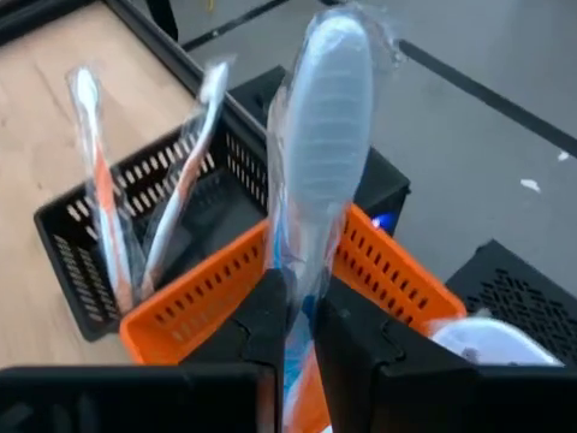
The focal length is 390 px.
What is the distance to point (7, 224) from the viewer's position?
31.8 centimetres

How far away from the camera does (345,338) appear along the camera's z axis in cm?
7.3

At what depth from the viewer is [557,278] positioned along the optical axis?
1.126m

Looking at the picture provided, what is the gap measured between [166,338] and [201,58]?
177.0cm

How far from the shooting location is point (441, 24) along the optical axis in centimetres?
177.5

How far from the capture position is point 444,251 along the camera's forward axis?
1.185m

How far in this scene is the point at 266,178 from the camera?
0.911 feet

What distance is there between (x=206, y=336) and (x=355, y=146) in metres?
0.217

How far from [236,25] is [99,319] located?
1.950m

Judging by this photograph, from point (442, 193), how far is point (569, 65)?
814 millimetres

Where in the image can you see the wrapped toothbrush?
(292, 306)

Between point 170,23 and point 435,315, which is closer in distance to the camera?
point 435,315

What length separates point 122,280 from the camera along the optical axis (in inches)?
10.01

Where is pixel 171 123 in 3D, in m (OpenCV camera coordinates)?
(-0.114, -0.090, 0.370)

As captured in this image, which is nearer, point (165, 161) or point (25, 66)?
point (165, 161)

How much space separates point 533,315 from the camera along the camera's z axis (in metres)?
0.534

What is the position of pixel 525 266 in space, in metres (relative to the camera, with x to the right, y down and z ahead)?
(0.325, 0.069, 0.561)

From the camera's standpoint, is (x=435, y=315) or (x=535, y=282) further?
(x=535, y=282)

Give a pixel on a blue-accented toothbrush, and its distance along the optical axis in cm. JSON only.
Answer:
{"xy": [322, 120], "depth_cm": 7.1}
